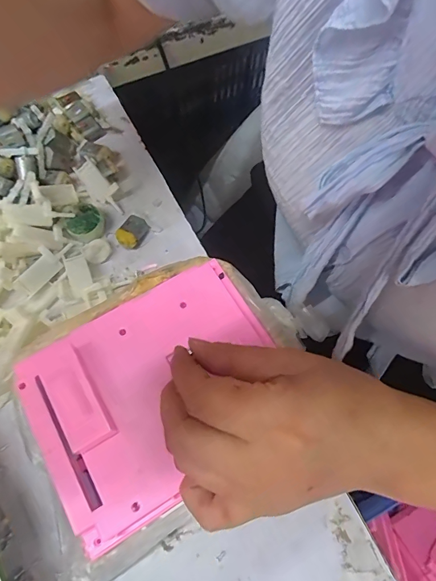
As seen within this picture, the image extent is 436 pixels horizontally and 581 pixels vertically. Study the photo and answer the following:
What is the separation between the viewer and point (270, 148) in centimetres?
26.9

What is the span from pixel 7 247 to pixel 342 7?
0.890ft

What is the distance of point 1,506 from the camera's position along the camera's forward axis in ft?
0.868

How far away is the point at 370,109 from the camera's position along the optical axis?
20.9cm

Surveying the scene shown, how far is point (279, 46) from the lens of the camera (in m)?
0.216

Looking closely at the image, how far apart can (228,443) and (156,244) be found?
219 millimetres

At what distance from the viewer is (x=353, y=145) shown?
226 millimetres

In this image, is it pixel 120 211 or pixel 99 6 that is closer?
pixel 99 6

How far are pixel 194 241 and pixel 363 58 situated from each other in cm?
19.4

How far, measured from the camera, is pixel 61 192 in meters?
0.347

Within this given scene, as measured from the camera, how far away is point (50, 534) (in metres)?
0.260

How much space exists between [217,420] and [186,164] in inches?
37.73

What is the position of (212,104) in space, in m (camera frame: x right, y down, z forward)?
(-0.014, -0.479, 0.995)

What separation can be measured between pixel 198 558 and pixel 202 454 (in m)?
0.134

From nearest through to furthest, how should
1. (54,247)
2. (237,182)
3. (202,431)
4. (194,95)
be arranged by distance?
(202,431) → (54,247) → (237,182) → (194,95)

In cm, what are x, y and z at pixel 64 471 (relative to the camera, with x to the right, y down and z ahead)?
(-8.9, 10.5, 22.4)

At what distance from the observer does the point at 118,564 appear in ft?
0.757

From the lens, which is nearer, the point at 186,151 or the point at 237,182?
the point at 237,182

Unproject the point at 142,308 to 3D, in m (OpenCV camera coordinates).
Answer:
(-0.052, 0.013, 0.267)

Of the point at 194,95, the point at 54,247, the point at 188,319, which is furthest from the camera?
the point at 194,95

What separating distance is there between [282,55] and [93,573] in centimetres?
31.7

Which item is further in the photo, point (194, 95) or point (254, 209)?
point (194, 95)

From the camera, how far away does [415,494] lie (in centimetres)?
19.5
